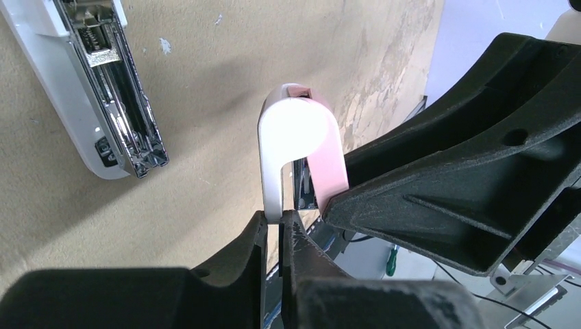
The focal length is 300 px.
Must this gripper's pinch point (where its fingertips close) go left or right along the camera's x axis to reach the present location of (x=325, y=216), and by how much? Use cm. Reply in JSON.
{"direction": "right", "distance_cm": 2.2}

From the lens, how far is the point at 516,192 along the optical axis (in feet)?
0.411

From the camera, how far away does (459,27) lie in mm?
581

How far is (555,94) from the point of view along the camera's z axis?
0.359ft

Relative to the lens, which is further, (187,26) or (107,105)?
(187,26)

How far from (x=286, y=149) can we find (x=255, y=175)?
0.392 ft

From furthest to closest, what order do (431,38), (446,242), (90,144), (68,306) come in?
(431,38) → (446,242) → (90,144) → (68,306)

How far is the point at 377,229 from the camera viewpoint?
0.138 meters

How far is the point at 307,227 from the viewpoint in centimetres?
35.4

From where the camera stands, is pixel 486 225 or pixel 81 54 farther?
pixel 486 225

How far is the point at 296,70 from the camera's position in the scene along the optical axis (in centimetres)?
23.6

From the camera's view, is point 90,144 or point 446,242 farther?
point 446,242

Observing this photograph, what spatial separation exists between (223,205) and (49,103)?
4.80 inches

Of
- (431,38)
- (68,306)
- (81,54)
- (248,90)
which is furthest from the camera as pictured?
(431,38)

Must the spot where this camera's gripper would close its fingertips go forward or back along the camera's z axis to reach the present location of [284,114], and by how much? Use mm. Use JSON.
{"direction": "back", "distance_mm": 35}

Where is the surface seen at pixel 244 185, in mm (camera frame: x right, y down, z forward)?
(-38, 14, 226)

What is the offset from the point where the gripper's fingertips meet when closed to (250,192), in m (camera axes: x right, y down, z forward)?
(-0.028, -0.004, 0.088)

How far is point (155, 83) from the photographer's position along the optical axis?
14.2cm

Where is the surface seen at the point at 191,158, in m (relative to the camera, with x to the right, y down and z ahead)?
(-0.062, -0.005, 0.175)

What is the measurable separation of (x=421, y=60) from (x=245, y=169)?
1.608 ft

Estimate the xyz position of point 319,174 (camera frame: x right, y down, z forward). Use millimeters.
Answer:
(11, 3, 127)

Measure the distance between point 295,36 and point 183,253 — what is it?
0.175m

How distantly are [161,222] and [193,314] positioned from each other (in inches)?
5.98

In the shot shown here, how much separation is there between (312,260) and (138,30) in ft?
0.401

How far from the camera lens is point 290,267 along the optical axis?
0.078 meters

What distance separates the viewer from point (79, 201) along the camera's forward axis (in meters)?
0.130

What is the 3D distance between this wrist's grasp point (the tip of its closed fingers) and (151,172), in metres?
0.072
